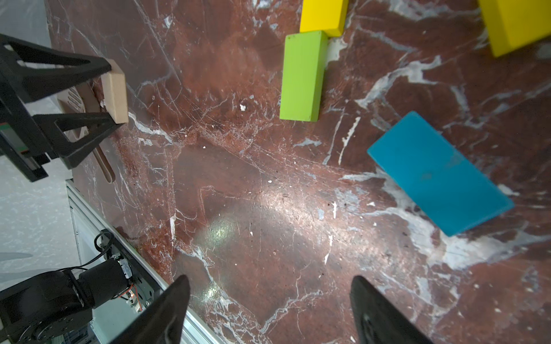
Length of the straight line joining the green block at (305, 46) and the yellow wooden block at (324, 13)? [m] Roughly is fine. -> Around 0.02 m.
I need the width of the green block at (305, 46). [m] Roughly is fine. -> Looks like 0.03 m.
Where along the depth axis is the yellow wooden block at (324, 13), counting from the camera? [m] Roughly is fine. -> I'd estimate 0.11 m.
